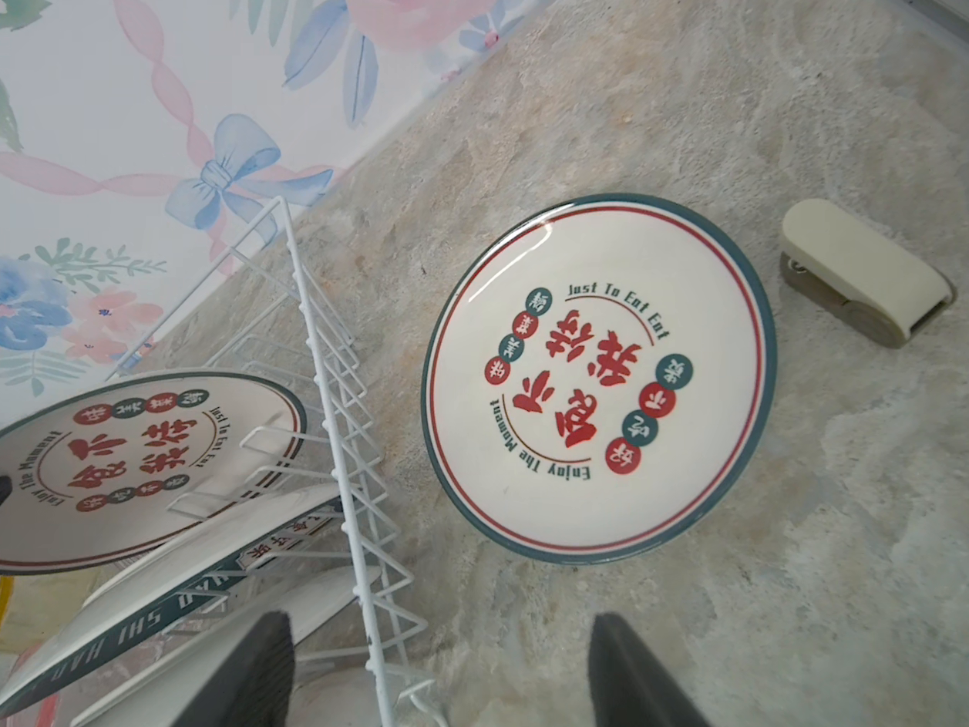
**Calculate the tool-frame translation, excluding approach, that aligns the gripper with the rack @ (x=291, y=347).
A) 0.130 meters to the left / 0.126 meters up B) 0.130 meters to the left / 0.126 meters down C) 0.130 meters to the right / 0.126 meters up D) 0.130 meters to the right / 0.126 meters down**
B) 0.130 meters to the left / 0.126 meters down

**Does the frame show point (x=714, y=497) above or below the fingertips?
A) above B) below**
A) above

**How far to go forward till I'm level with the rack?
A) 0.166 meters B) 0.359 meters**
B) 0.359 meters

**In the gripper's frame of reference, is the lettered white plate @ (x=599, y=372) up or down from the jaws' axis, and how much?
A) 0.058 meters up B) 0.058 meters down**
B) 0.058 meters down

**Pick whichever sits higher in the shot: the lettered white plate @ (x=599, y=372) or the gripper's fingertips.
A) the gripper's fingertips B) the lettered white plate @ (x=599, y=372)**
B) the lettered white plate @ (x=599, y=372)

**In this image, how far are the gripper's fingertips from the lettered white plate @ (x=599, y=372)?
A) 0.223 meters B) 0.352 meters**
A) 0.223 meters

